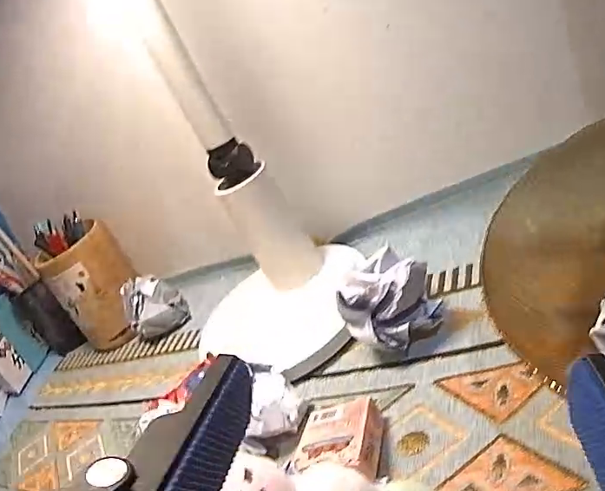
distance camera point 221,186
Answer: ~42.1 cm.
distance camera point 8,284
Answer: ~59.7 cm.
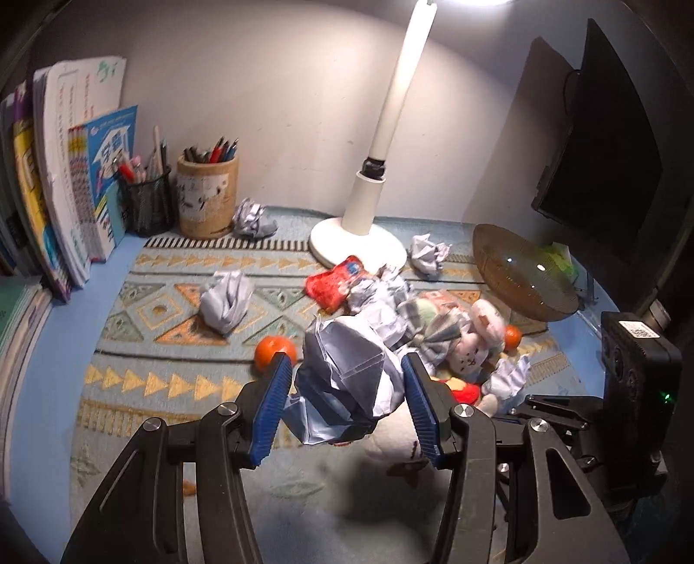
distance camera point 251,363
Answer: ~24.4 cm.
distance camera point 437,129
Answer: ~40.4 cm.
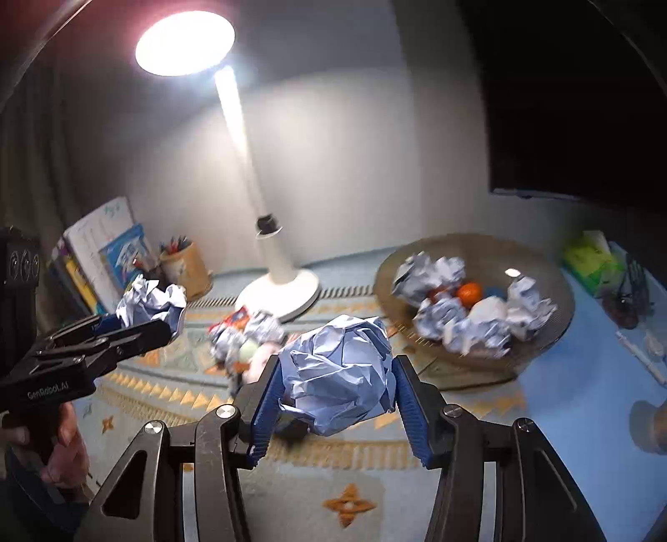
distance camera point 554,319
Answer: ~21.5 cm.
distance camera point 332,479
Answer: ~19.6 cm.
